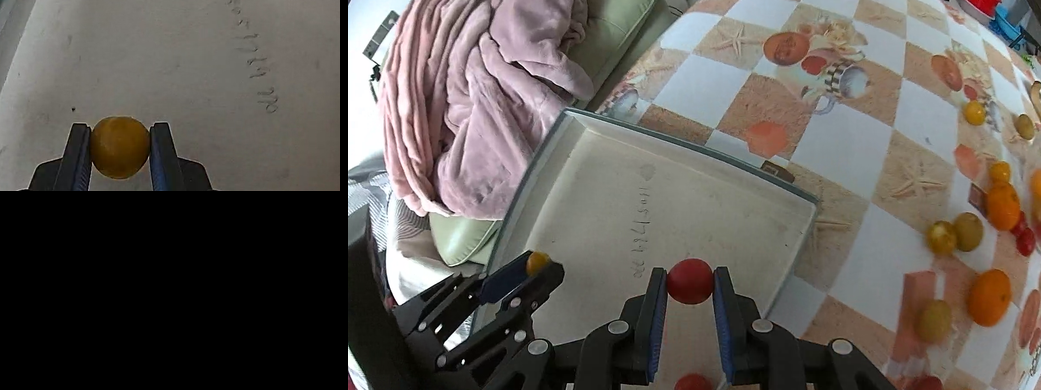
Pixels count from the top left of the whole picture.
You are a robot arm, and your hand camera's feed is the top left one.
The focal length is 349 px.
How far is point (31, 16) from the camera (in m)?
0.168
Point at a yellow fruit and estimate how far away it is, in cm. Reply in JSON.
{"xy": [120, 147], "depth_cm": 11.2}
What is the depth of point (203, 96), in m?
0.150
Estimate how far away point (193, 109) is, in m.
0.148
